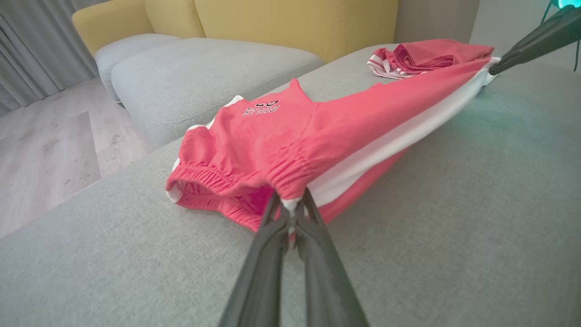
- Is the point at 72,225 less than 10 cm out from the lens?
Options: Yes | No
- No
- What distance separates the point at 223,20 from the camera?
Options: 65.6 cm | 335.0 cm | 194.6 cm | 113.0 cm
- 113.0 cm
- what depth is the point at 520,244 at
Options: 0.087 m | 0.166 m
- 0.166 m
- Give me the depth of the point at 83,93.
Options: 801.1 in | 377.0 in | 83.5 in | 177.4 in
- 83.5 in
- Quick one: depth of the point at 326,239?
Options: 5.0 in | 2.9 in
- 2.9 in
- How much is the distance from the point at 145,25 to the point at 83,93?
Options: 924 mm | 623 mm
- 924 mm
